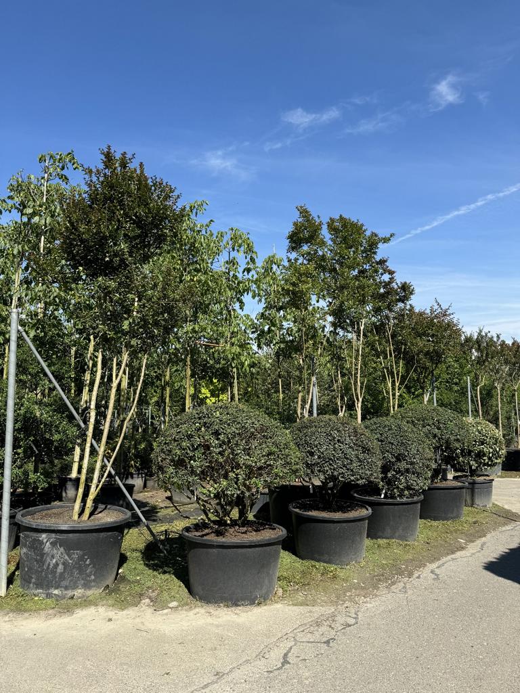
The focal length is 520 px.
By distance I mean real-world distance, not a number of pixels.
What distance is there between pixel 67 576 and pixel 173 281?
2.90m

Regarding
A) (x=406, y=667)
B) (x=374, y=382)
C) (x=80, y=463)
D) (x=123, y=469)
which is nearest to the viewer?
(x=406, y=667)

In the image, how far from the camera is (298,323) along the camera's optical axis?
9.32 meters

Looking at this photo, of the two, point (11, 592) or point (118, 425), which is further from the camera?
point (118, 425)

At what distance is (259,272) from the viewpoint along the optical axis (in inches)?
357

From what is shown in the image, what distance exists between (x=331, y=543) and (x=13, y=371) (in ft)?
11.8

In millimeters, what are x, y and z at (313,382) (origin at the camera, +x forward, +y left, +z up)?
(9906, -1026, -691)

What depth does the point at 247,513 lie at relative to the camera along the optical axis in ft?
16.2

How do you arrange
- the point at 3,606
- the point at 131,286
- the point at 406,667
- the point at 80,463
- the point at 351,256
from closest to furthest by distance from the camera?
the point at 406,667 < the point at 3,606 < the point at 131,286 < the point at 80,463 < the point at 351,256

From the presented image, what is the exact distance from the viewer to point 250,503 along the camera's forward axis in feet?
16.1

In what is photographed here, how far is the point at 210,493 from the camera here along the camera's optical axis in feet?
14.9

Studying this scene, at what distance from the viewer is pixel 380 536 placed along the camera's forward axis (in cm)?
669

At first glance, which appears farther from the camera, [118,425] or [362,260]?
[362,260]

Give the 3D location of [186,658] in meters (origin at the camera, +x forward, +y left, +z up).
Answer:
(3.41, 0.48, -2.05)

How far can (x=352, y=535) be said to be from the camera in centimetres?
558

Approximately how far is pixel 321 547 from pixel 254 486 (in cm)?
147

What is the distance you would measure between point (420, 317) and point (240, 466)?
1027 cm

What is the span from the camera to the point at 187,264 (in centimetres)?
849

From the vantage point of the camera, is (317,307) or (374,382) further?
(374,382)

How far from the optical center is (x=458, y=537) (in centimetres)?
714

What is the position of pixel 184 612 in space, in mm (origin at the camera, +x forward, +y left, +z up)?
(4195, 610, -2152)

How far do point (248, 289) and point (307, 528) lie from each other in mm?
4524

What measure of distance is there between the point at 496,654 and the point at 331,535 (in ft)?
7.15
